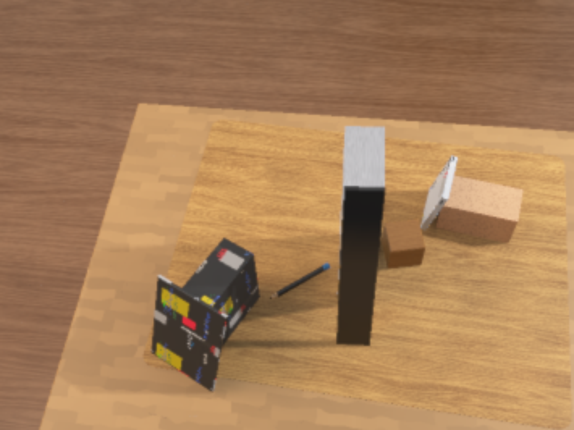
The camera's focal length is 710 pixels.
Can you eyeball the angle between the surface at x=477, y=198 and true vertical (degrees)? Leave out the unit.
90
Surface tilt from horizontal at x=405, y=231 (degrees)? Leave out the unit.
0
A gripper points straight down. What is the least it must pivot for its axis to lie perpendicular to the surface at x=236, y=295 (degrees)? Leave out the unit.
90
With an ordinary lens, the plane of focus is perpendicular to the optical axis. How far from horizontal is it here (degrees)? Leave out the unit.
35
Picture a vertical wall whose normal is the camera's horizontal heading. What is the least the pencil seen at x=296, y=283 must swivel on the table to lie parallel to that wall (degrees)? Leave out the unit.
32
